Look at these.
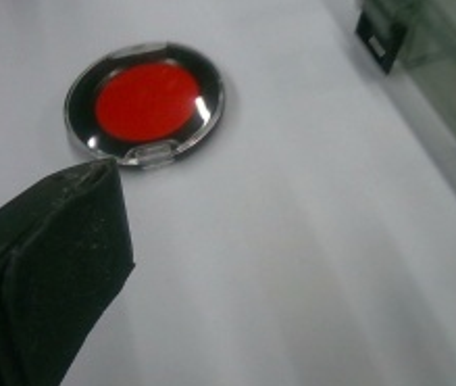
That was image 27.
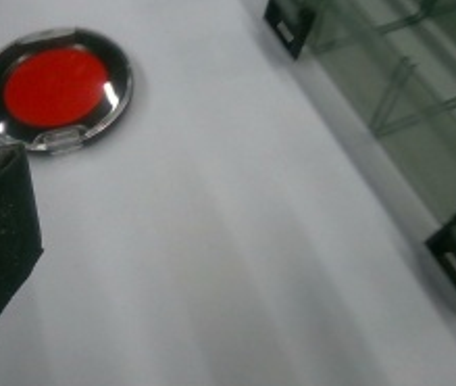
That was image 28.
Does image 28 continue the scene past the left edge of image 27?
No
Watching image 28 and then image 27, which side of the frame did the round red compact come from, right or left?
Left
